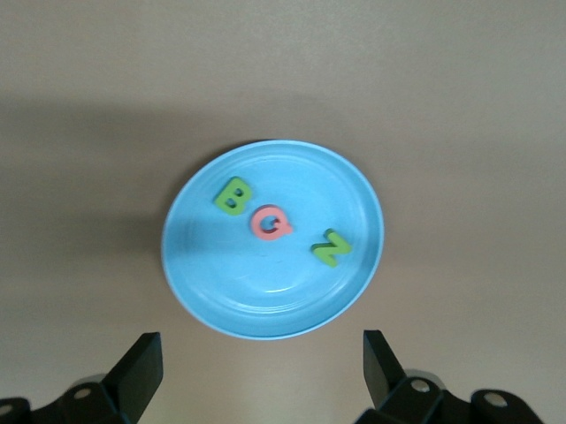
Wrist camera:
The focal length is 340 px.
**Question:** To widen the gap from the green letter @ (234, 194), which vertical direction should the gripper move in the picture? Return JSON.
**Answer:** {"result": "down"}

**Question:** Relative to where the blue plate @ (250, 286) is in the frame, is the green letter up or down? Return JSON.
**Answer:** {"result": "up"}

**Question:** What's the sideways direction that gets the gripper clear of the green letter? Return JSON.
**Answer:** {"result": "right"}

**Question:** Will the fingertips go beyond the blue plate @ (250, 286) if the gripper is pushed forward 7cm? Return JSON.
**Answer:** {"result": false}

